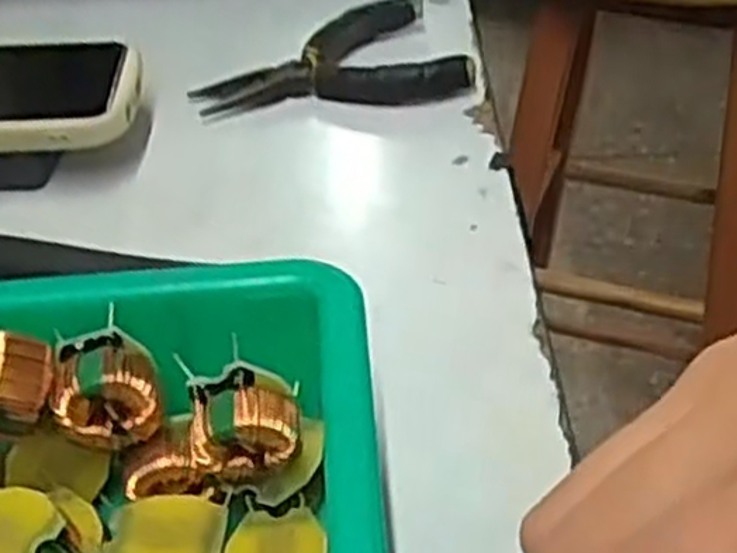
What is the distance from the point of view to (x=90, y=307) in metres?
0.275

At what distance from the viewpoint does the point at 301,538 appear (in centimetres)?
25.2

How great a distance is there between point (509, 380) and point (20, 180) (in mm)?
230

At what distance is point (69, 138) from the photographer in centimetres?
41.6

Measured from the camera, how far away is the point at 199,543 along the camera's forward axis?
0.255 m

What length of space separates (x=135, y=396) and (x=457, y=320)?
131 millimetres

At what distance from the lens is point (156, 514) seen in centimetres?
26.3

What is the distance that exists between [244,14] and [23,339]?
38.1cm

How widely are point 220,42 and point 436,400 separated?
359mm

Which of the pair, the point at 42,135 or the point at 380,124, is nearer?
the point at 42,135

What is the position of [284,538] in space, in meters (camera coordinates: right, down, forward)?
(-0.021, 0.066, 0.253)

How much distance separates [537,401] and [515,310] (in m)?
0.045

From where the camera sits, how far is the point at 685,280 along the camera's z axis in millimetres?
1618

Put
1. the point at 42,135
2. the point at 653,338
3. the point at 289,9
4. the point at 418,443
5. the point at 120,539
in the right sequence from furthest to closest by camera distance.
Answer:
the point at 653,338 > the point at 289,9 > the point at 42,135 > the point at 418,443 > the point at 120,539

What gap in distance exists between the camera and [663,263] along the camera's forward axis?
162.3cm

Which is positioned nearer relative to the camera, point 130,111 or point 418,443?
point 418,443

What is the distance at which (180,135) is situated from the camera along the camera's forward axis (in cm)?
47.0

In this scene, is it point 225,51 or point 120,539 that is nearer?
point 120,539

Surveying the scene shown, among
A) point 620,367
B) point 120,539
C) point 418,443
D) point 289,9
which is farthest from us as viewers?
point 620,367

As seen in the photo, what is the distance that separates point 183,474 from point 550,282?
663mm

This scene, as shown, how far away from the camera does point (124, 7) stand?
60.8 centimetres

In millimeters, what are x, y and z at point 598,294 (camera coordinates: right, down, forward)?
(207, 17, 912)

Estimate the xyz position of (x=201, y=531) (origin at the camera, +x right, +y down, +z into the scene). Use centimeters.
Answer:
(-4.3, 6.6, 25.9)
